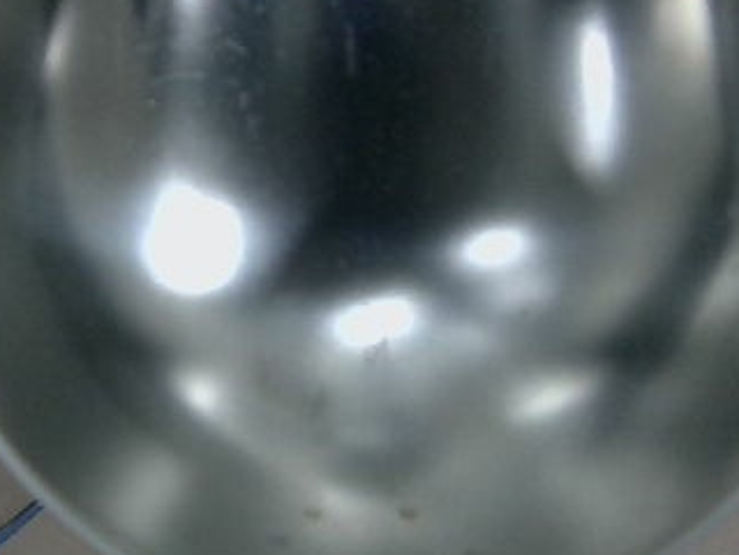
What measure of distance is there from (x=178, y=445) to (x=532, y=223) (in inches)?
1.95

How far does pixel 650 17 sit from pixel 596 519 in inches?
2.37

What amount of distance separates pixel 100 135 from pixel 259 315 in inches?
1.17

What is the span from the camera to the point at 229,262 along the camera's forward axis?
0.415ft

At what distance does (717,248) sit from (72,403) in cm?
7.3

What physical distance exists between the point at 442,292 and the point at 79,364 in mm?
43

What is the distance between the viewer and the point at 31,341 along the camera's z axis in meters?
0.12

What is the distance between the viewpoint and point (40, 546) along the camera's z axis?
0.45 metres

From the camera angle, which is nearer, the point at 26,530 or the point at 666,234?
the point at 666,234

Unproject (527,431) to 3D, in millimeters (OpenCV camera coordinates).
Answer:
(17, 16, 118)

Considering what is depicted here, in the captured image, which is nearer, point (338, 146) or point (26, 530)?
point (338, 146)

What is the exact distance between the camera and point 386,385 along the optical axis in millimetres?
121

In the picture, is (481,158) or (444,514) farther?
(481,158)

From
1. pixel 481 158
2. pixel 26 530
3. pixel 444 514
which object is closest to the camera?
pixel 444 514

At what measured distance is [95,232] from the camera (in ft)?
0.41

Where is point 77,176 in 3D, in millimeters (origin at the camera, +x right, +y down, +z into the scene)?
(-35, -12, 127)

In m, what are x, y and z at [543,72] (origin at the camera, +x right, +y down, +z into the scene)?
(0.021, -0.025, 0.133)

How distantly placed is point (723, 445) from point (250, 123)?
0.06 m

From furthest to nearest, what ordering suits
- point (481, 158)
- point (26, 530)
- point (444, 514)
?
point (26, 530)
point (481, 158)
point (444, 514)

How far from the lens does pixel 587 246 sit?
129 millimetres

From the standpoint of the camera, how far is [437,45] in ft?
0.44

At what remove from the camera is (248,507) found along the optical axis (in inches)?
4.36

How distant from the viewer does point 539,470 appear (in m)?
0.12
